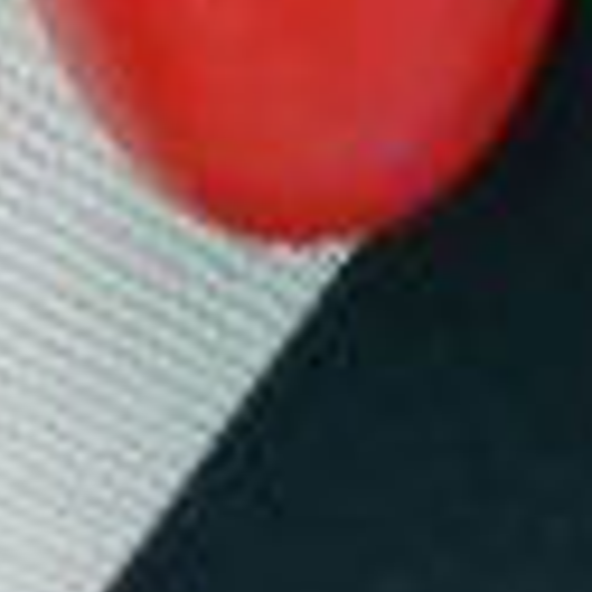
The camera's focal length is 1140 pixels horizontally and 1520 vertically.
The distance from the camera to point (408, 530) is 5.6 inches.
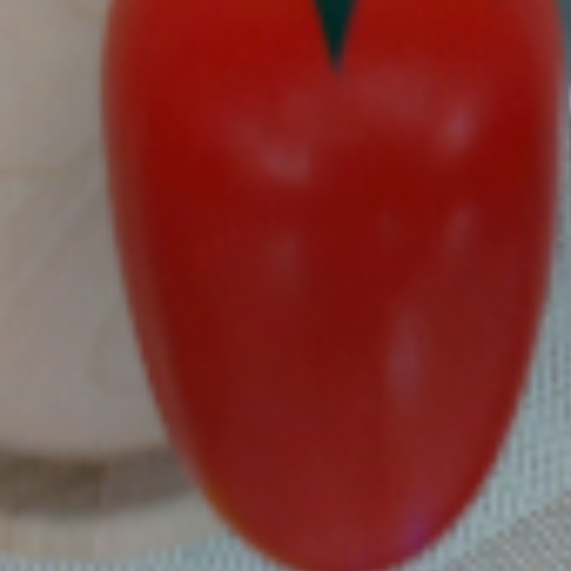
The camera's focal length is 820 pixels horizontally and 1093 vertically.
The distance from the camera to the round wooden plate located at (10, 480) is 5.6 inches.
